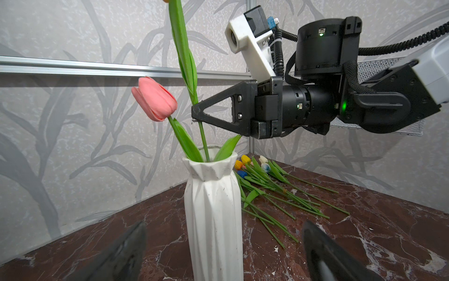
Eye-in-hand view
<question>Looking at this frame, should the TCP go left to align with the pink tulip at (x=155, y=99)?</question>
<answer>yes</answer>
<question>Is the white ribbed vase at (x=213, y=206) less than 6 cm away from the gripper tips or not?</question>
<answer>no</answer>
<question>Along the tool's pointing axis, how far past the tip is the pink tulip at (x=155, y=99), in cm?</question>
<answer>The pink tulip at (x=155, y=99): 10.1 cm.</answer>
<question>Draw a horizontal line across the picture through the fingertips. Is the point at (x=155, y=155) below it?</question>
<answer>No.</answer>
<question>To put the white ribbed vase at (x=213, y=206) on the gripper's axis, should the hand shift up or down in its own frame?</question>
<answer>Go down.</answer>
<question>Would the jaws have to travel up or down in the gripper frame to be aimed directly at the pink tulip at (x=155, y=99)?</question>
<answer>Move up.</answer>
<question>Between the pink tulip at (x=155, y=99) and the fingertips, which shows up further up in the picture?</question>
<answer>In the picture, the pink tulip at (x=155, y=99) appears further up.</answer>
